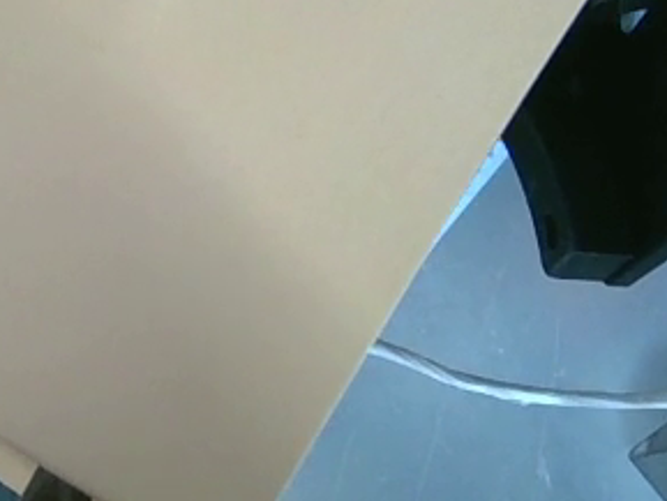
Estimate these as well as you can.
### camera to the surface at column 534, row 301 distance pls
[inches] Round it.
23 in, roughly.

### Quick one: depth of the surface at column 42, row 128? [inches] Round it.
Looks like 4 in.

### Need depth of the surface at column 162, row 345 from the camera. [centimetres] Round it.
11 cm, roughly.

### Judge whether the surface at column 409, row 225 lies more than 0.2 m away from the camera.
No

